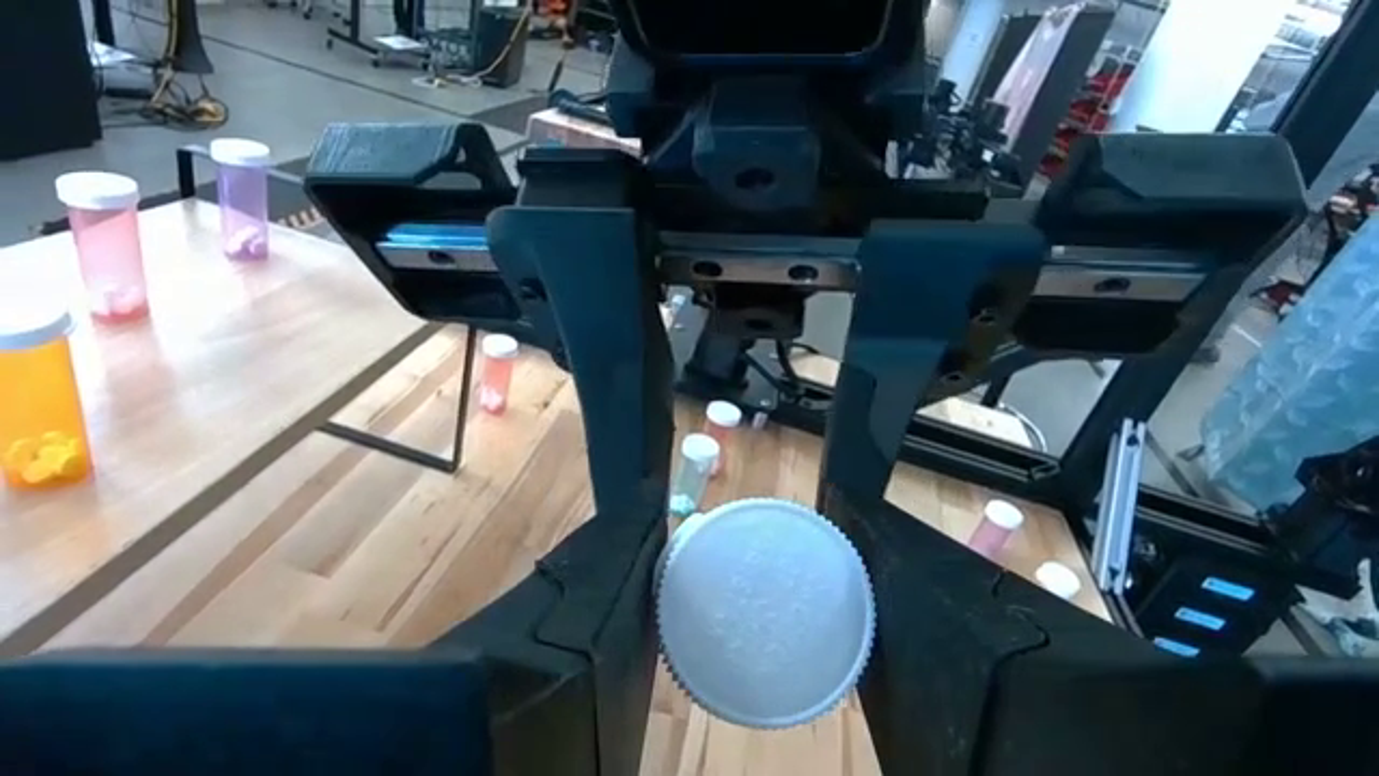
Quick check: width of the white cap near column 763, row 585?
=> 26 millimeters
